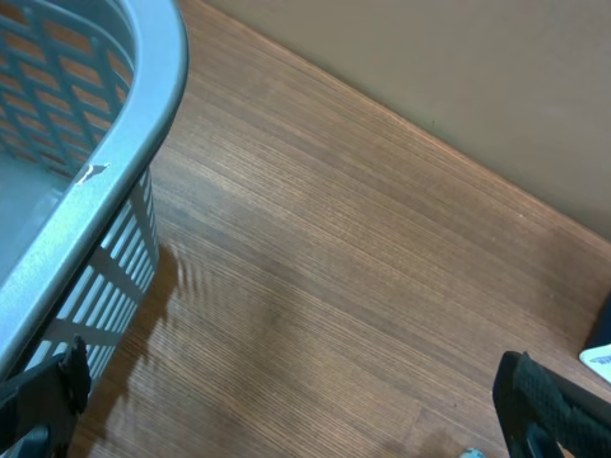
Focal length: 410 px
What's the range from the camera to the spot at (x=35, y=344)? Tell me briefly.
About 120 mm.
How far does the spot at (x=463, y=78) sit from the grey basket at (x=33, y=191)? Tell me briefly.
Just about 440 mm.
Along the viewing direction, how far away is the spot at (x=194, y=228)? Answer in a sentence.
I'd estimate 421 mm.
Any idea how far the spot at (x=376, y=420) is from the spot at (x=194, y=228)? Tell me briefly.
Roughly 258 mm.
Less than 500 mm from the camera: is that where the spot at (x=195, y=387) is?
yes
